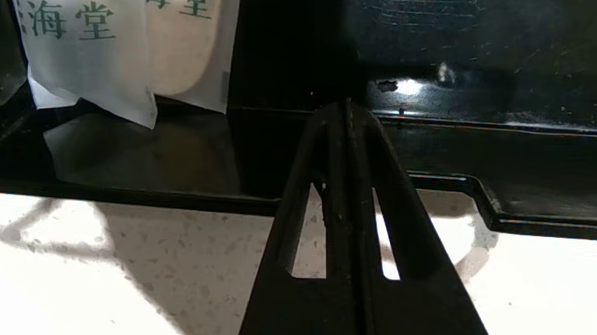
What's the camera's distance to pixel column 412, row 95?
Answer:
approximately 0.163 meters
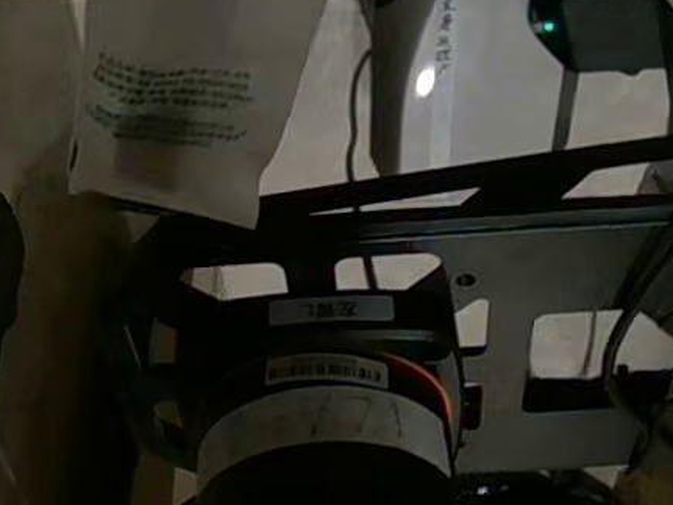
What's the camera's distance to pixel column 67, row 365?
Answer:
approximately 1.028 meters
